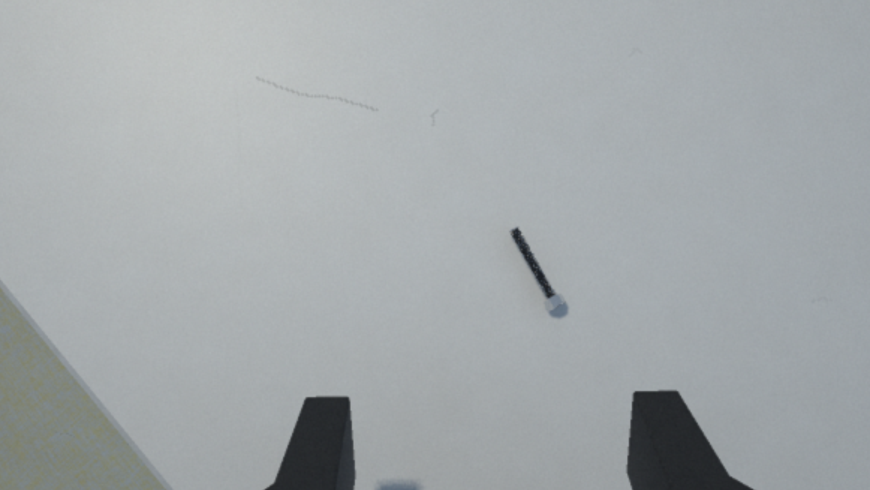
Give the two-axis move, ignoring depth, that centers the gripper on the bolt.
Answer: right 15 mm; up 16 mm
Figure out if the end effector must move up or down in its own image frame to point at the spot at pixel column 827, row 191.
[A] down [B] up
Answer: B
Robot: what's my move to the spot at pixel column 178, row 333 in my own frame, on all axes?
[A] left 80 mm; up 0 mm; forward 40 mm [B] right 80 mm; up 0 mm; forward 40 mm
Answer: A
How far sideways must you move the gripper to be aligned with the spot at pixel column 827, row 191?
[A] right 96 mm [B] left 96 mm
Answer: A
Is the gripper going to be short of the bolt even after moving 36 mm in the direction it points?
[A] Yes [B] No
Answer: A
